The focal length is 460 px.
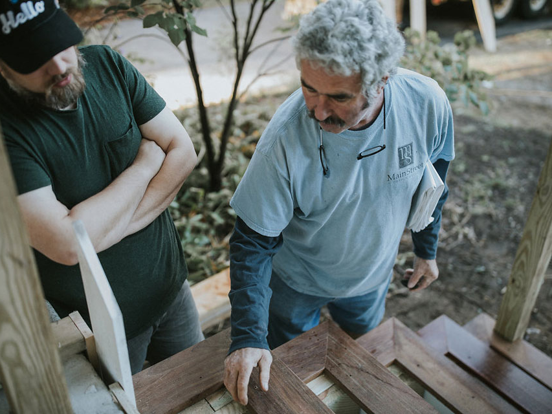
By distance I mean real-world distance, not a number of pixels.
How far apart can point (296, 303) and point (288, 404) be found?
0.66m

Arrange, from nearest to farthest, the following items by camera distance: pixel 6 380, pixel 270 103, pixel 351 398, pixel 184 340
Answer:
pixel 6 380, pixel 351 398, pixel 184 340, pixel 270 103

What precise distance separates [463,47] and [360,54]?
2.20 m

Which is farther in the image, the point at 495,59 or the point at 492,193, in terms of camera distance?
the point at 495,59

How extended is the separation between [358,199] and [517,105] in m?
5.43

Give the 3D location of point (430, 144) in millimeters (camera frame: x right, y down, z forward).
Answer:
(545, -220, 1633)

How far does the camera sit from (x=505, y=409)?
181cm

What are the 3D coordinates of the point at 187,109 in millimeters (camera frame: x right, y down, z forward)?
(-964, -1068, 5055)

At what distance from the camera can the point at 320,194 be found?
4.97 feet

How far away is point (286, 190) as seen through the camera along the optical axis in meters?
1.46

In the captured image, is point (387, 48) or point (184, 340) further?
point (184, 340)

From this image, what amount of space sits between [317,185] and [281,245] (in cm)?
28

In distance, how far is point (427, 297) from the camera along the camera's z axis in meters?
3.48

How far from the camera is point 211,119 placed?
199 inches

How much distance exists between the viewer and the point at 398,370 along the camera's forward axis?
1.96m

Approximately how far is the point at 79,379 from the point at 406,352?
1358 millimetres

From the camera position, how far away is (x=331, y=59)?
1.21 m

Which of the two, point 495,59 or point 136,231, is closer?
point 136,231

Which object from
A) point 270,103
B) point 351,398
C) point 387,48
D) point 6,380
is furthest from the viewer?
point 270,103

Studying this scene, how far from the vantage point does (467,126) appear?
5588 mm

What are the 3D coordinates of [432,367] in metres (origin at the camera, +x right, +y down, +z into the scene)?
(0.65, 0.67, 1.93)

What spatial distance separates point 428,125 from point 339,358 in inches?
34.4

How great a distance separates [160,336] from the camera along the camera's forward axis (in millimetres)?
1933
